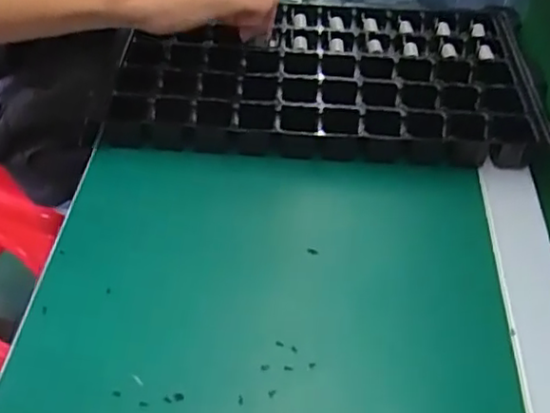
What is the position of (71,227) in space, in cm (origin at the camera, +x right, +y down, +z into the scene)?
(-13.7, 1.4, 44.4)

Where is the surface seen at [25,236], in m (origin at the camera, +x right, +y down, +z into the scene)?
(-0.315, 0.038, 0.828)

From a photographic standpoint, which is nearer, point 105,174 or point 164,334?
point 164,334

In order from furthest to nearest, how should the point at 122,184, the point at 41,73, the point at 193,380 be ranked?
the point at 41,73, the point at 122,184, the point at 193,380

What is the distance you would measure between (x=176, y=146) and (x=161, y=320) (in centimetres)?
15.5

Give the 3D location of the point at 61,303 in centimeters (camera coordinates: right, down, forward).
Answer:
(-13.2, 6.0, 40.7)

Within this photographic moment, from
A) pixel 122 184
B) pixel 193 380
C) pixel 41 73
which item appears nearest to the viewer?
pixel 193 380

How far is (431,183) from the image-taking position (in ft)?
1.61

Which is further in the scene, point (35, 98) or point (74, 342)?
point (35, 98)

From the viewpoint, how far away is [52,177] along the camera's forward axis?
69.1 cm

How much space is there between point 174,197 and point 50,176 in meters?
0.28

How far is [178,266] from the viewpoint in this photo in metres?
0.43

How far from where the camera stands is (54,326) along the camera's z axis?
0.40 m

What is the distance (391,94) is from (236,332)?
240 mm

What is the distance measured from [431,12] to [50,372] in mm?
454

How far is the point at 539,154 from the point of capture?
1.601 ft

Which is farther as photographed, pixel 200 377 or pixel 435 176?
pixel 435 176

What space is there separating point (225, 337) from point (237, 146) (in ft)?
0.53

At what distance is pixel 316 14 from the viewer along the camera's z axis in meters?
0.60

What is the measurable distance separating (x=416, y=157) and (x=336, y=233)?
0.307 feet

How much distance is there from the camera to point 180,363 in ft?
1.27

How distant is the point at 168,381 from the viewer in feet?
1.23

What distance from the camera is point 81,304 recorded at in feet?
1.34
